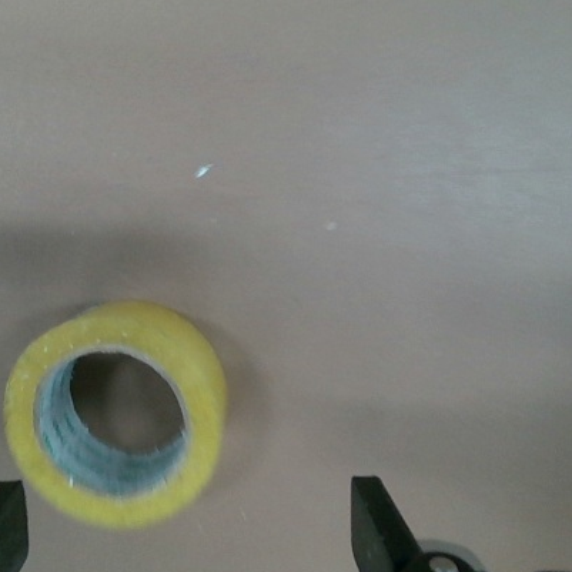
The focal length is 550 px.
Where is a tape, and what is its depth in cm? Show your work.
Location: (100, 484)
Endpoints: (21, 468), (220, 365)
Size in pixels = √((220 − 21)² + (468 − 365)²) = 224 px
True size ≈ 11.0 cm
Distance = focal length × true size / size in pixels = 550 × 11.0 / 224 = 27.0 cm
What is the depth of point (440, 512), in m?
0.30
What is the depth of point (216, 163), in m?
0.29
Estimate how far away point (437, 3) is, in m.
0.27
